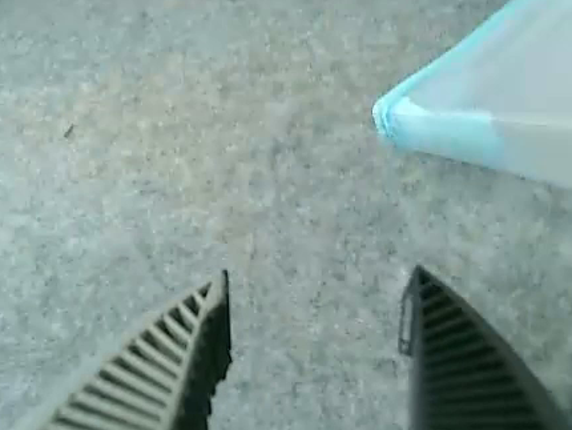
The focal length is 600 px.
Question: Which one is more in the foreground, pixel (16, 360) or pixel (256, 356)?
Answer: pixel (256, 356)

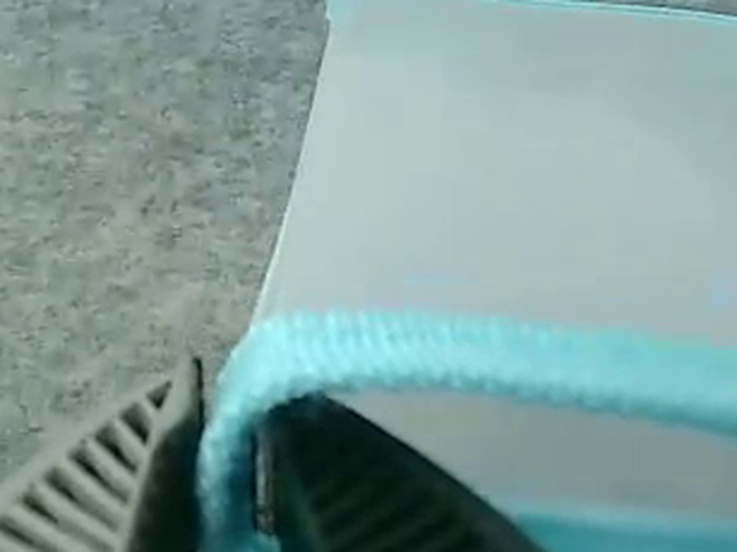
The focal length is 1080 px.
Question: Which one is more in the foreground, pixel (397, 543) or pixel (198, 255)?
Answer: pixel (397, 543)

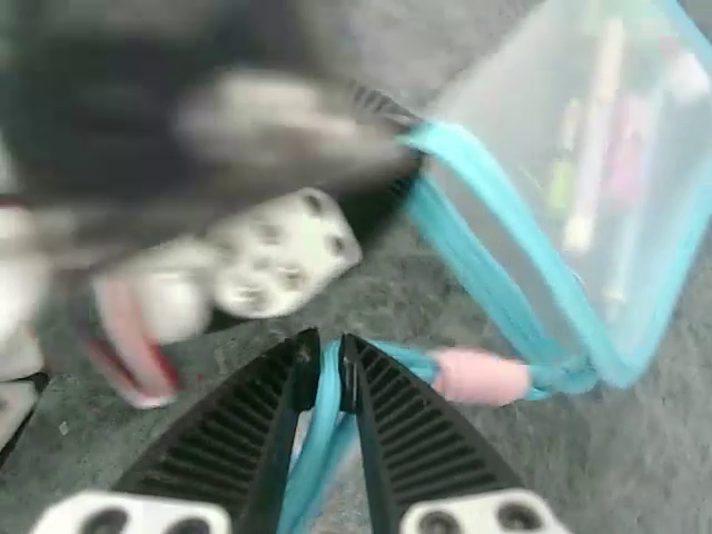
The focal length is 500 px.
Question: Which one is more in the foreground, pixel (335, 280) or pixel (650, 137)?
Answer: pixel (335, 280)

